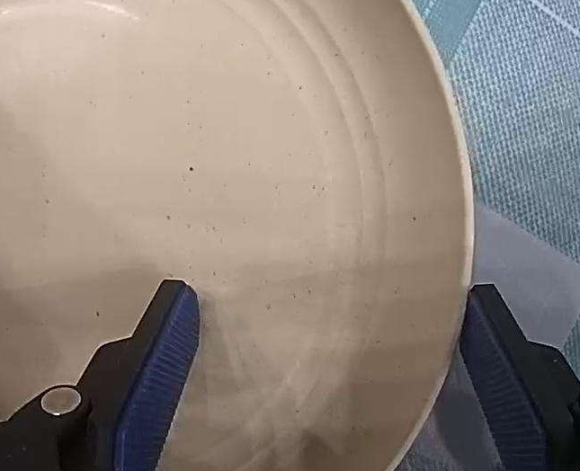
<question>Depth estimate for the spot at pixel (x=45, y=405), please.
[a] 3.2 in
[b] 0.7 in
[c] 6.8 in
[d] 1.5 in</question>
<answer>a</answer>
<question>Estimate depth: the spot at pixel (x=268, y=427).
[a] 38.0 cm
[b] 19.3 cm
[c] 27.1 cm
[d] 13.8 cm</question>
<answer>d</answer>
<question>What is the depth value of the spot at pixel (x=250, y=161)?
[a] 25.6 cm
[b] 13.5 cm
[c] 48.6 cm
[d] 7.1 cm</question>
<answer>b</answer>
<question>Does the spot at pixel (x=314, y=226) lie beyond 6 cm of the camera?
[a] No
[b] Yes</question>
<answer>b</answer>
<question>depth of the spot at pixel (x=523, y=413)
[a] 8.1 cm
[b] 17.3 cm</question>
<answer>a</answer>
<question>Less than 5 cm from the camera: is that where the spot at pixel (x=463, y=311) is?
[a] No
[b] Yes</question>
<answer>a</answer>
